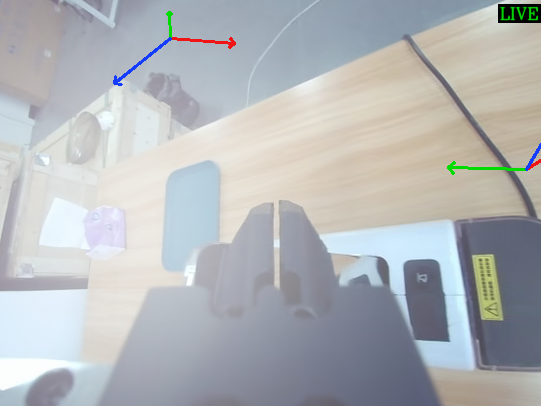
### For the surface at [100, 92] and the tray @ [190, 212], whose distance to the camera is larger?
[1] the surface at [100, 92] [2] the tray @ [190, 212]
[1]

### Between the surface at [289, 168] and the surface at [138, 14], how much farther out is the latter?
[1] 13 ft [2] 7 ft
[2]

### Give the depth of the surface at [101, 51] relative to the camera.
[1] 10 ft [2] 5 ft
[1]

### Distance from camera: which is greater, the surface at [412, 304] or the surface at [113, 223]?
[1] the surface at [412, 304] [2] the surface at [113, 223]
[2]

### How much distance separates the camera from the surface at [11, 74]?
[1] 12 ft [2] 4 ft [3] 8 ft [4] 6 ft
[1]

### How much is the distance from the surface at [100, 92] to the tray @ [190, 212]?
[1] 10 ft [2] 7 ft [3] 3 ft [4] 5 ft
[1]

